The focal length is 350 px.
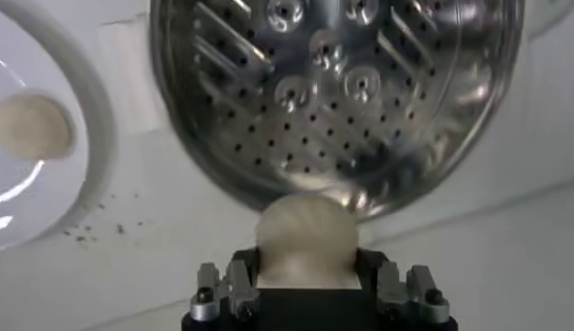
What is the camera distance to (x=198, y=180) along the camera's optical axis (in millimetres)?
495

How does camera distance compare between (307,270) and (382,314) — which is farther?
(307,270)

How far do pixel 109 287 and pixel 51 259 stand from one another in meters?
0.09

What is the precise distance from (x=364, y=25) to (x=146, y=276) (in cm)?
46.7

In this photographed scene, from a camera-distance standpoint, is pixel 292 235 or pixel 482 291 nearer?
pixel 292 235

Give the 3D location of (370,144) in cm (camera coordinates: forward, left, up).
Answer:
(35.9, -8.7, 2.1)

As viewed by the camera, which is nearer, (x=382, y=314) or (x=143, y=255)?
(x=382, y=314)

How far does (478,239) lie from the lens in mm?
576

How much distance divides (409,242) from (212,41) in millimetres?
471

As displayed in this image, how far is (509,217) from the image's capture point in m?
0.62

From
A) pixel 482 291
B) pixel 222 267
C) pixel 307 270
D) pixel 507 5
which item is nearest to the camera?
pixel 307 270

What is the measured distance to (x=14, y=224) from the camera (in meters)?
0.46

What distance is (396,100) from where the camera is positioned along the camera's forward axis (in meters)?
0.35

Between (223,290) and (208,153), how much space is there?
142 mm

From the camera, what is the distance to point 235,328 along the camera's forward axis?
0.451 feet

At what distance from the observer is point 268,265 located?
0.728 ft

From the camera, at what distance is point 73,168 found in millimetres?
438

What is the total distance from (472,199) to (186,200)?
19.24 inches

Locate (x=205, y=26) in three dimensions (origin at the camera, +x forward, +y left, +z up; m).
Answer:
(0.300, 0.070, 0.119)

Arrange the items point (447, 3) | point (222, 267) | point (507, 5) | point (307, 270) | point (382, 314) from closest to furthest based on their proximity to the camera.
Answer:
1. point (382, 314)
2. point (307, 270)
3. point (507, 5)
4. point (447, 3)
5. point (222, 267)

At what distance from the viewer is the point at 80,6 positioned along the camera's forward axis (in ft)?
1.31

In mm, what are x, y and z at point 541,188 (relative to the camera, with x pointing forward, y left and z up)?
(631, -476, -42)

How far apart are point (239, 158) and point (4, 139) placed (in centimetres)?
31.5
